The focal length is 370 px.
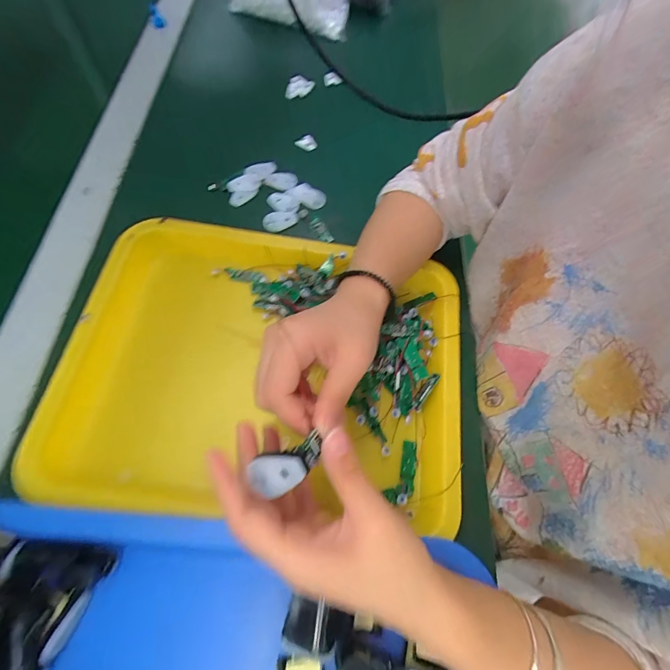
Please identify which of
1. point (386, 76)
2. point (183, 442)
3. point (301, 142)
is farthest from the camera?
point (386, 76)

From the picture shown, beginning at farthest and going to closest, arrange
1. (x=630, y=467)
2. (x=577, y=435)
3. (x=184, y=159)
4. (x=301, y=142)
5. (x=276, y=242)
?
(x=184, y=159), (x=301, y=142), (x=276, y=242), (x=577, y=435), (x=630, y=467)

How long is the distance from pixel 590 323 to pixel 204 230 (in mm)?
339

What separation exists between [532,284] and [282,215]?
26.9 cm

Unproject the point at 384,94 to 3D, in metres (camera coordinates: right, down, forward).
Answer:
(0.091, -0.439, 0.669)

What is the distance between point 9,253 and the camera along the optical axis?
43.23 inches

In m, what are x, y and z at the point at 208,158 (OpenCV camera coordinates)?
(-0.287, -0.401, 0.833)

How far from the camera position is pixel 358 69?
0.58m

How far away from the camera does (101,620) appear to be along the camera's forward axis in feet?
0.84

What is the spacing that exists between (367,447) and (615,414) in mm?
175

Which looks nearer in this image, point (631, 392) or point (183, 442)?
point (631, 392)

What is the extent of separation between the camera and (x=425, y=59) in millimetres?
687

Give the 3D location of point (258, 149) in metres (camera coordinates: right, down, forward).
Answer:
(-0.191, -0.463, 0.917)

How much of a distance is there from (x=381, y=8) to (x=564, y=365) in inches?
24.77

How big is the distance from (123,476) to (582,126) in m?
0.40

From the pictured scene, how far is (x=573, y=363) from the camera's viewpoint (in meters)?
0.24

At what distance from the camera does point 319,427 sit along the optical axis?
0.699ft

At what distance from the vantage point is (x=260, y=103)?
75.8 cm

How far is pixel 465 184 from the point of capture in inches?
11.95

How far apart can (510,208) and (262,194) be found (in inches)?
10.61

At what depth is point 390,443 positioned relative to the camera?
31.7cm

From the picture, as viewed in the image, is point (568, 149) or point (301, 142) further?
point (301, 142)

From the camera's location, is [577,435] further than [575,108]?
Yes
